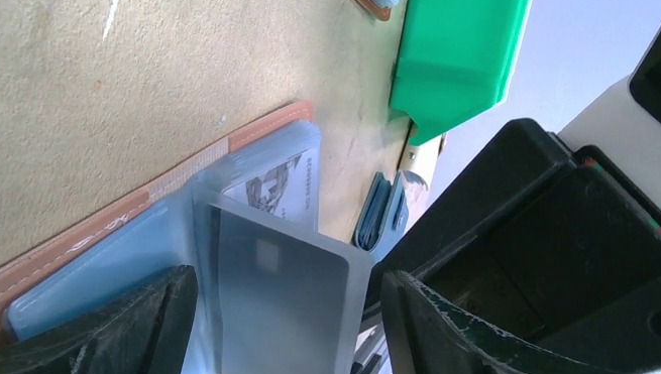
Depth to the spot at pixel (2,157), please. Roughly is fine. It's roughly 9 cm from the lens.
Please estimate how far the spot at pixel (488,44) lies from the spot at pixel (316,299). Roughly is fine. Approximately 25 cm.
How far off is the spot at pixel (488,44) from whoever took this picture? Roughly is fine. I'd estimate 31 cm.
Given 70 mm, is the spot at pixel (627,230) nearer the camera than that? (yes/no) no
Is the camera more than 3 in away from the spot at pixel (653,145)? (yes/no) yes
